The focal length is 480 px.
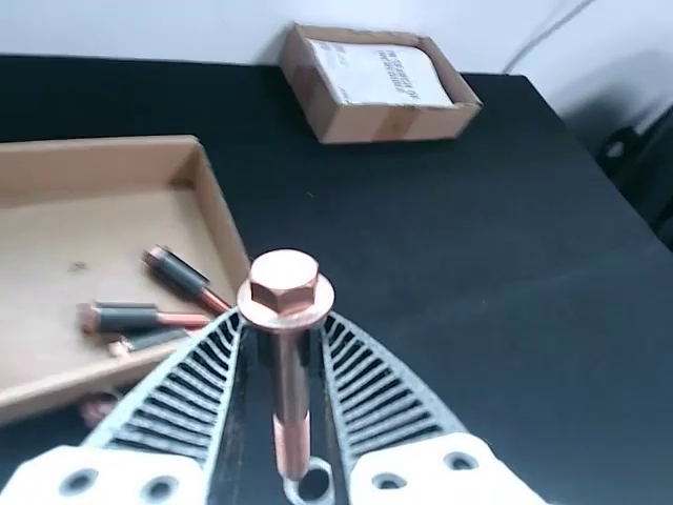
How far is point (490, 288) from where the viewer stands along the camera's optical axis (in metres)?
0.508

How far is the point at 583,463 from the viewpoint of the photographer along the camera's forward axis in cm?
41.5

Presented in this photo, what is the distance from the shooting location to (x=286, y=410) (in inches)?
5.45

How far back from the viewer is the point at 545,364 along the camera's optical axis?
1.551 feet

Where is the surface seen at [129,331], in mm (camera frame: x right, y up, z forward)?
(-133, -59, 323)

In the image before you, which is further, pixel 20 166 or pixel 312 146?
pixel 312 146

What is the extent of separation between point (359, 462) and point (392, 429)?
0.037 feet

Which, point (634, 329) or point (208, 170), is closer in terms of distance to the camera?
point (208, 170)

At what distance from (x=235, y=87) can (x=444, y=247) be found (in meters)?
0.299

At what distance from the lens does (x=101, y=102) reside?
1.521ft

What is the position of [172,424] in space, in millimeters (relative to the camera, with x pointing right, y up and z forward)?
(-29, -34, 90)

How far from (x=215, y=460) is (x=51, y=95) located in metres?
0.470

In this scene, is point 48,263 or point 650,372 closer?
point 48,263

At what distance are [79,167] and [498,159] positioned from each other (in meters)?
0.537

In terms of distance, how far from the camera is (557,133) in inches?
31.81

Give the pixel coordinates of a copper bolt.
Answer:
(285, 289)

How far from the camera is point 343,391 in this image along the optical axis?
0.328ft

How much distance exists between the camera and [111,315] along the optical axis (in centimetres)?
31.8
